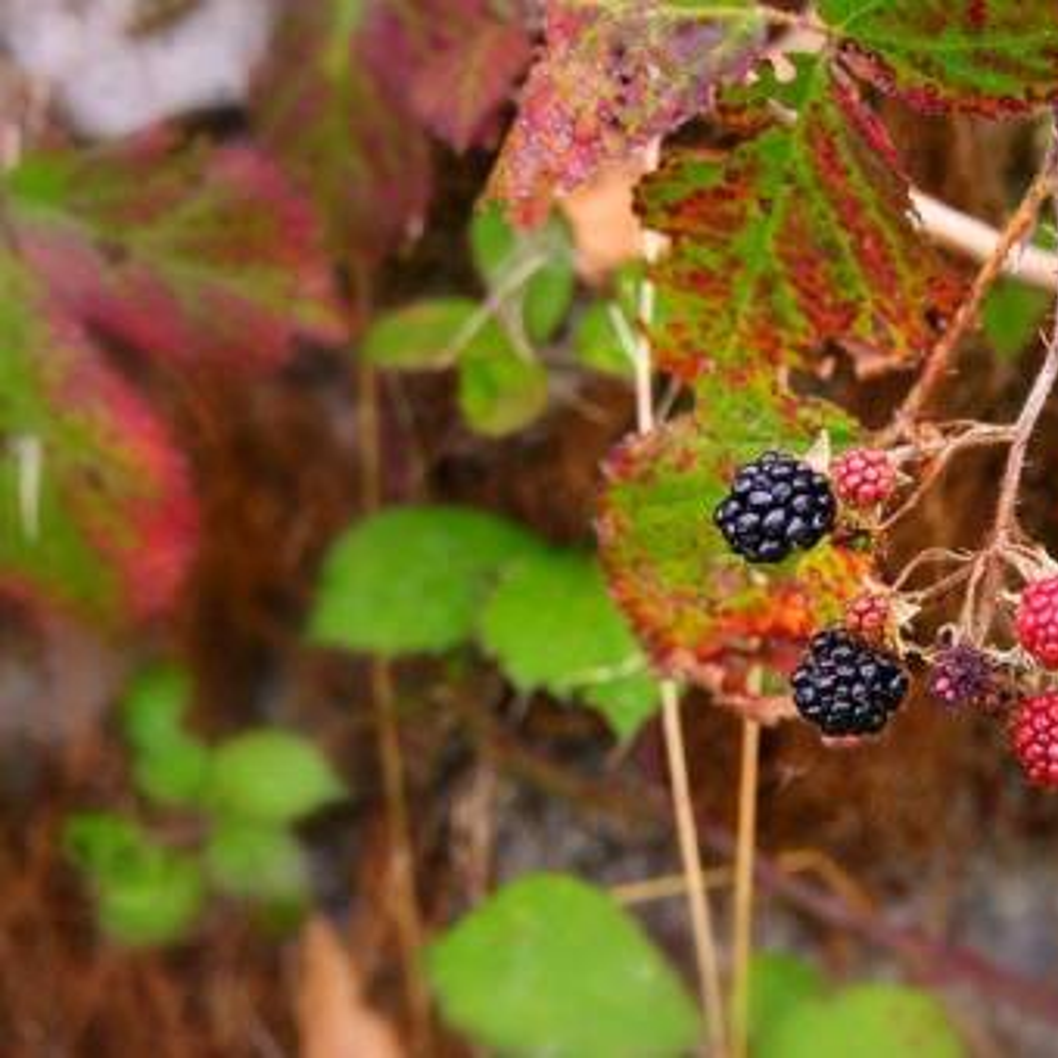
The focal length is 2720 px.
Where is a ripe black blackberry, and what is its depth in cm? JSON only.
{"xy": [776, 508], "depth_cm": 33.5}
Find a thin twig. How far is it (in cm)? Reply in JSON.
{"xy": [975, 297], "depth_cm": 38.2}
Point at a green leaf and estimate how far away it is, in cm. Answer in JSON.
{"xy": [791, 241], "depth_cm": 38.5}
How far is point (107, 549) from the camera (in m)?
0.510
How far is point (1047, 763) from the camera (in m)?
0.330
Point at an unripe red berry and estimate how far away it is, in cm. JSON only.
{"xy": [1056, 739], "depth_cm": 33.1}
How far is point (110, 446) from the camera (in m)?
0.504
